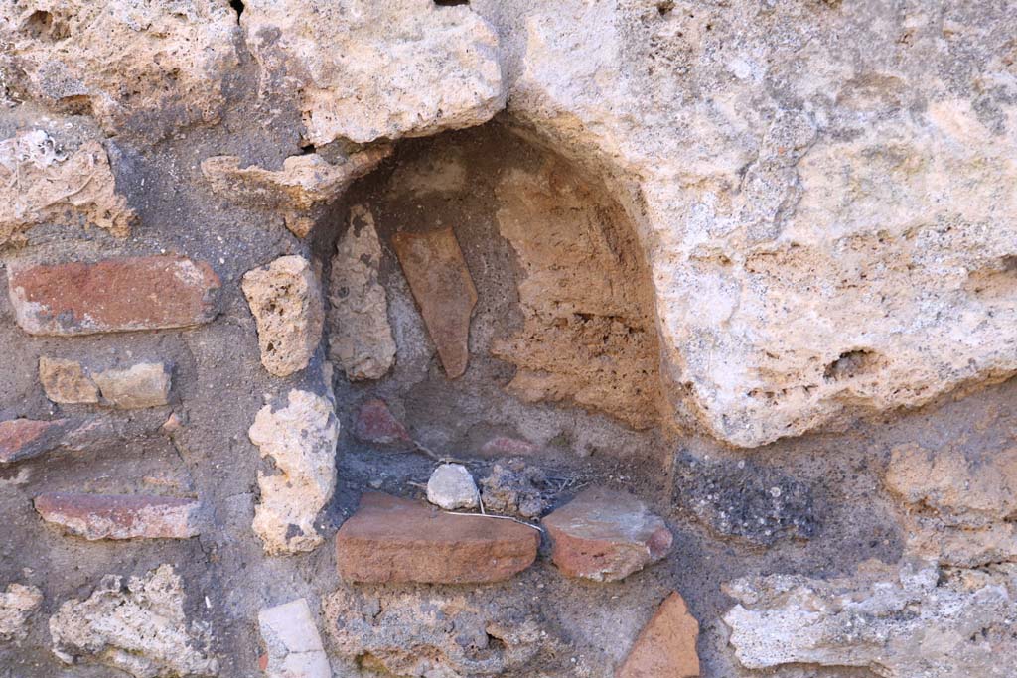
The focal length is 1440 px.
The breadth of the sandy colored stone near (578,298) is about 0.5 feet.
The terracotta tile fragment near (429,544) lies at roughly 4.0 feet from the camera.
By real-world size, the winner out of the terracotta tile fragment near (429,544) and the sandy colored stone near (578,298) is the sandy colored stone.
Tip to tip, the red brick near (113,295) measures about 0.6 feet.
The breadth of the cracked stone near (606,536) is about 0.4 feet.
